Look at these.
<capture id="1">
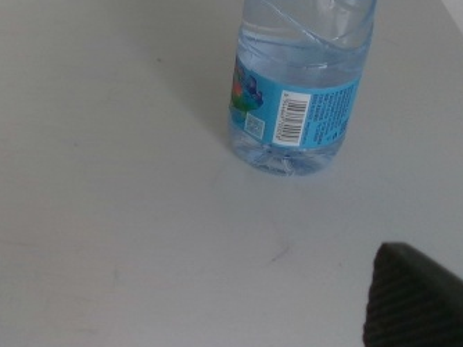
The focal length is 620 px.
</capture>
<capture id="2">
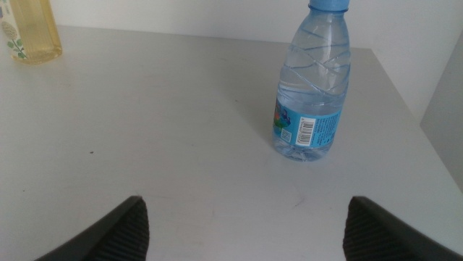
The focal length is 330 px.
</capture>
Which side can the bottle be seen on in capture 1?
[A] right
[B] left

[A] right

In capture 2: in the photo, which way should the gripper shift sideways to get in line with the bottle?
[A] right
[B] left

[A] right

